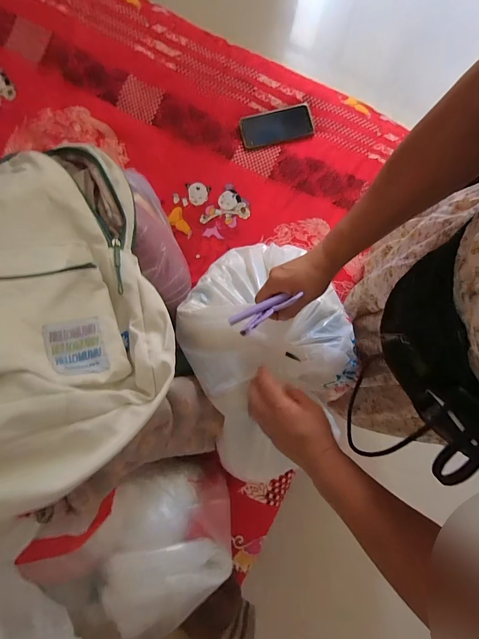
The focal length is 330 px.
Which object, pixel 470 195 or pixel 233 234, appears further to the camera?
pixel 233 234

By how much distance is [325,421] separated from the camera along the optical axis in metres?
0.413

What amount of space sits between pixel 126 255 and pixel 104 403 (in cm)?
19.2

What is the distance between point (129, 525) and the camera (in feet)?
1.611

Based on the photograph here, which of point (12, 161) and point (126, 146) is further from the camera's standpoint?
point (126, 146)

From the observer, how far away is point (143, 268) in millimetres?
476

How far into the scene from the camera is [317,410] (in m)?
0.419

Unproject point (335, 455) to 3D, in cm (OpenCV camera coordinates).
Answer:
(11.3, 16.0, 38.4)

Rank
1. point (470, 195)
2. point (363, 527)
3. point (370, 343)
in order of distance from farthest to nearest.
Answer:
1. point (370, 343)
2. point (470, 195)
3. point (363, 527)

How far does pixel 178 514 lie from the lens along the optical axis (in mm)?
519

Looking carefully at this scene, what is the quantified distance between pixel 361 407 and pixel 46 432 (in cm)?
51.1

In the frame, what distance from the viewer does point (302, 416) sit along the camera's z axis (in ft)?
1.344

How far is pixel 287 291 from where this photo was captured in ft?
1.345

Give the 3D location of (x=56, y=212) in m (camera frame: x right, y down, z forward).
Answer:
(-0.225, -0.131, 0.401)

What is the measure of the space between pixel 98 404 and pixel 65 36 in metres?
0.915

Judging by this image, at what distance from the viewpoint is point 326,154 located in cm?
72.8

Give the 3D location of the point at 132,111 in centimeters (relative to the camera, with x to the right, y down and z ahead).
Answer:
(-24.4, -47.5, 74.5)

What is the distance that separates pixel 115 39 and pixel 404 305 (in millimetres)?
890

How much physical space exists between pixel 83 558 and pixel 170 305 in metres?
0.391

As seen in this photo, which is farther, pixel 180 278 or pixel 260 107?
pixel 260 107

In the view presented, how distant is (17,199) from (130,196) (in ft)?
0.460

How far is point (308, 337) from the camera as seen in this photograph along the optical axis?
483mm

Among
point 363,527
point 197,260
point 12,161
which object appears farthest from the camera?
point 197,260
